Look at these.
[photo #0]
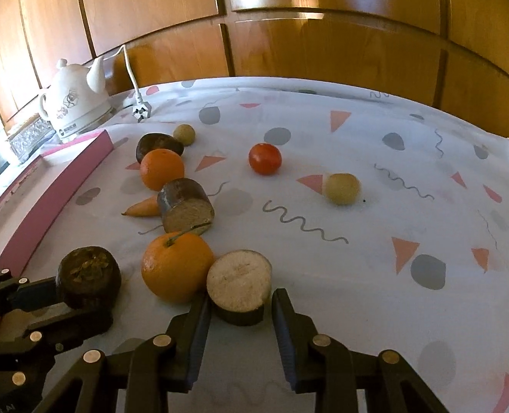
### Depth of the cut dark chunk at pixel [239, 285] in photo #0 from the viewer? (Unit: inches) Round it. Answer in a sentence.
The range from the camera to the cut dark chunk at pixel [239, 285] in photo #0 is 4 inches.

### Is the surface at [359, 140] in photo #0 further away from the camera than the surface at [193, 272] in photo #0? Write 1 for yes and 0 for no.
1

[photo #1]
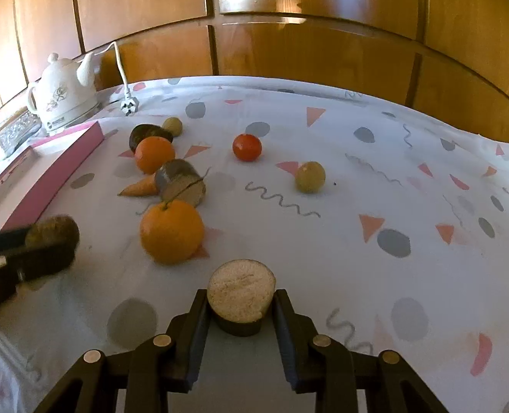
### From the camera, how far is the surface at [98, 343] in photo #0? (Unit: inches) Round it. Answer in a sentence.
From the lens, the surface at [98, 343] in photo #0 is about 4 inches away.

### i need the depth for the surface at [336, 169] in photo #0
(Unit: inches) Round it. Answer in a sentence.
From where the picture was taken, the surface at [336, 169] in photo #0 is about 8 inches away.

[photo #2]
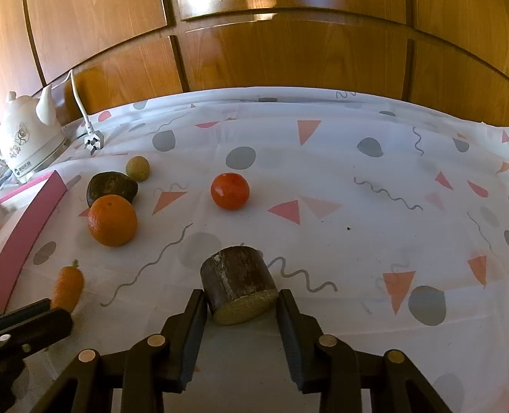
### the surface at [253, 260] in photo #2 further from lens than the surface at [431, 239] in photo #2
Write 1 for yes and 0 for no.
0

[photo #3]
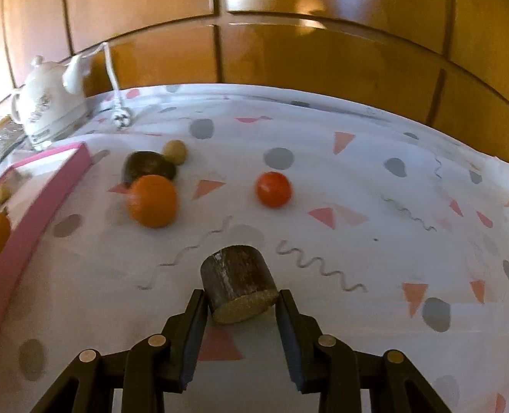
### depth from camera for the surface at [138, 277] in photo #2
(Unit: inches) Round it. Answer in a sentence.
The distance between the lens and the surface at [138, 277] in photo #2 is 5 inches.

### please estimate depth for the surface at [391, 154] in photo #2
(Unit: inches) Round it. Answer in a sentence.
The photo places the surface at [391, 154] in photo #2 at a depth of 9 inches.

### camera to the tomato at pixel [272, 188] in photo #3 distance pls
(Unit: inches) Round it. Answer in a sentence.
In camera coordinates, the tomato at pixel [272, 188] in photo #3 has a depth of 7 inches.

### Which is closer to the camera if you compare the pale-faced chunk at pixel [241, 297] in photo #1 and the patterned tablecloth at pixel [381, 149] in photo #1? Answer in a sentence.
In the depth comparison of the pale-faced chunk at pixel [241, 297] in photo #1 and the patterned tablecloth at pixel [381, 149] in photo #1, the closer one is the pale-faced chunk.

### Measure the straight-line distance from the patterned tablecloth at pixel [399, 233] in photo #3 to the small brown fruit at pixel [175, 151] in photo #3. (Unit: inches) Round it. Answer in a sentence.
The straight-line distance between the patterned tablecloth at pixel [399, 233] in photo #3 and the small brown fruit at pixel [175, 151] in photo #3 is 9 inches.

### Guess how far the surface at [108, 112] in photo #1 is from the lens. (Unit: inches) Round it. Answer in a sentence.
Looking through the camera, the surface at [108, 112] in photo #1 is about 16 inches away.

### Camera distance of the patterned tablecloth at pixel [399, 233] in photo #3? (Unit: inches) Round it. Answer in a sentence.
Judging by eye, the patterned tablecloth at pixel [399, 233] in photo #3 is 7 inches from the camera.

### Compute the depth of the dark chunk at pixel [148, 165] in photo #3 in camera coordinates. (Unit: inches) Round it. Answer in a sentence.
The distance between the camera and the dark chunk at pixel [148, 165] in photo #3 comes out to 8 inches.

